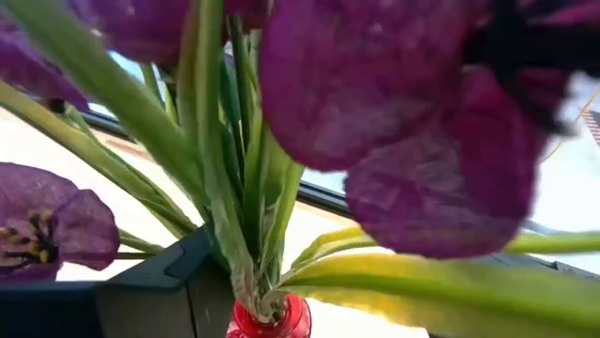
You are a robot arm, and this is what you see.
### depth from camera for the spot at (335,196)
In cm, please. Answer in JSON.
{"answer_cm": 37.7}

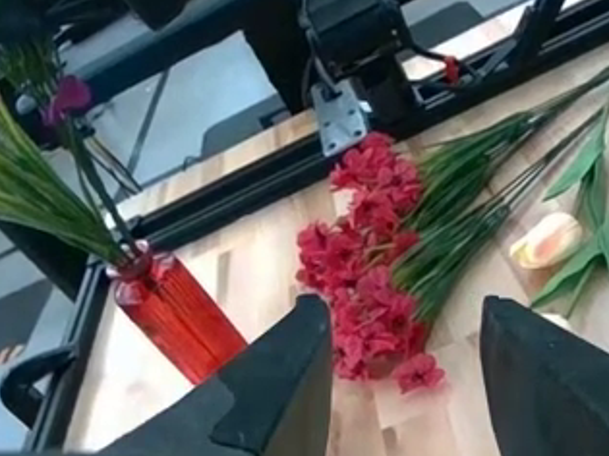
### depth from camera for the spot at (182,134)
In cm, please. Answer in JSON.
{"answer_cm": 328.1}

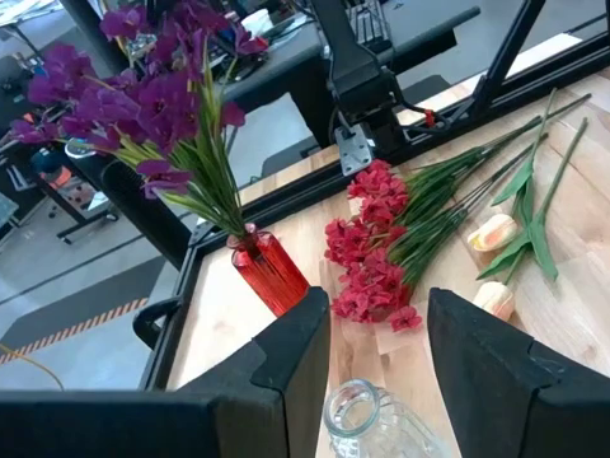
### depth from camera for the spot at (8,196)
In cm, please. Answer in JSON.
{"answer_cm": 512.2}

